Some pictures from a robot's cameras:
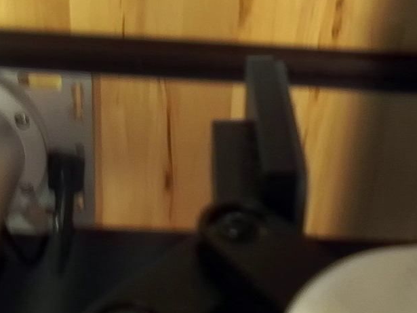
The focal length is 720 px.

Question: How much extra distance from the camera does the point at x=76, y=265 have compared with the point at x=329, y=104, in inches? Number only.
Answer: 3.9

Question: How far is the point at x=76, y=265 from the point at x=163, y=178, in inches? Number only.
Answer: 4.8

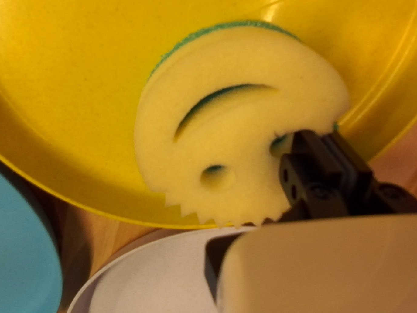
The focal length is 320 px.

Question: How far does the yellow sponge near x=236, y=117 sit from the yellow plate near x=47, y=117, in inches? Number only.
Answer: 4.1

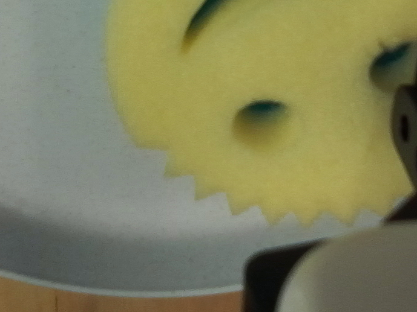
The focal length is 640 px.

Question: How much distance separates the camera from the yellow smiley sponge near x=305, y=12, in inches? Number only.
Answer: 5.6

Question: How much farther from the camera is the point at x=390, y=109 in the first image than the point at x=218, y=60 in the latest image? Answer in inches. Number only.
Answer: 13.2

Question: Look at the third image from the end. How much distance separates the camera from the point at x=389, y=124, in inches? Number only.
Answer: 19.3

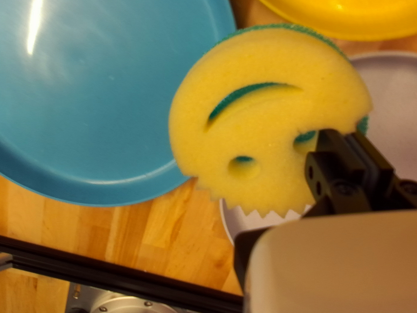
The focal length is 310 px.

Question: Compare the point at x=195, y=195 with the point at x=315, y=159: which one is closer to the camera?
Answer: point at x=315, y=159

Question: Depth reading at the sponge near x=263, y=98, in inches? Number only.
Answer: 5.4

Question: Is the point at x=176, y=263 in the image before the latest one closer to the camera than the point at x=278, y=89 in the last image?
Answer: no

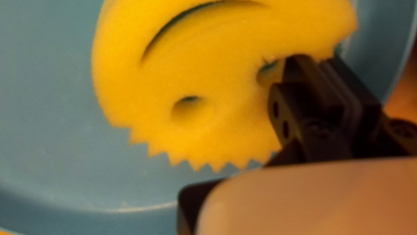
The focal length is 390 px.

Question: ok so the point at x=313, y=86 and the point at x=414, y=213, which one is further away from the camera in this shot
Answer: point at x=313, y=86

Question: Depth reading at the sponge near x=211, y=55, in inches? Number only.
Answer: 5.7

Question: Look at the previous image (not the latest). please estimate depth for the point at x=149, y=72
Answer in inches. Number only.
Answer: 9.9

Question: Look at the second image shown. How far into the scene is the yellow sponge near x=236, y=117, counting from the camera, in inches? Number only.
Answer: 5.7

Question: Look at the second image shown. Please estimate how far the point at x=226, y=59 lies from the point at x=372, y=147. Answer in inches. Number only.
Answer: 4.0

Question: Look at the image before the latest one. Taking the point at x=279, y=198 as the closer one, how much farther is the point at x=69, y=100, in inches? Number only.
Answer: 3.8

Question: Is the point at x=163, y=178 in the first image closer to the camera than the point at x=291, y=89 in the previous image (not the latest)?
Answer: no

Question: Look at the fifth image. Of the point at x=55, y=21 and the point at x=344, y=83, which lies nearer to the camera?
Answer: point at x=344, y=83

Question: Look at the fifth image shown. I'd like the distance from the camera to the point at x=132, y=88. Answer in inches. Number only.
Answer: 5.9

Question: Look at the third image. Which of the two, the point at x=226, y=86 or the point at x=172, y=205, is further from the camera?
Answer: point at x=172, y=205

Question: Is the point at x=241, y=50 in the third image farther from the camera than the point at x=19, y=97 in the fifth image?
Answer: no

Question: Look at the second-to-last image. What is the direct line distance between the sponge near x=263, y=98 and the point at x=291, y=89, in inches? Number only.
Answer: 0.5

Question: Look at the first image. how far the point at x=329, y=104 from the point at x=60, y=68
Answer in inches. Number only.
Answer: 7.0

